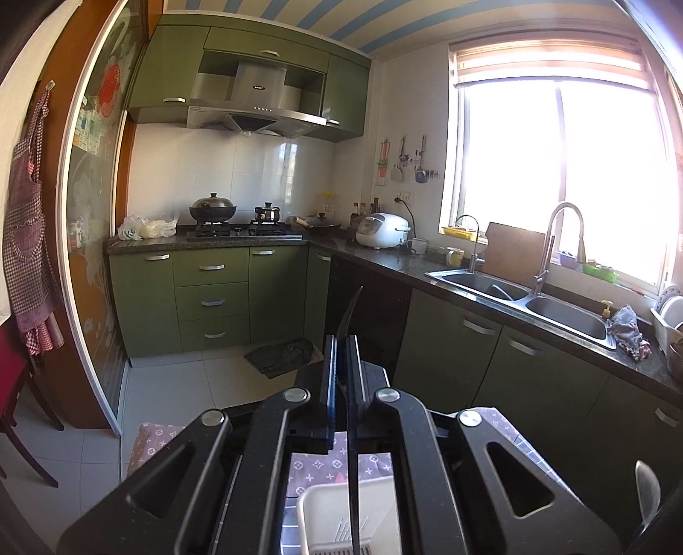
the spot at x=372, y=219 range from camera (meters)	1.57
depth reading for the spot at x=502, y=261 (meters)	1.13
closest between the spot at x=220, y=349 and the spot at x=252, y=423	spot at x=252, y=423
closest between the spot at x=280, y=158 and the spot at x=345, y=304	spot at x=345, y=304
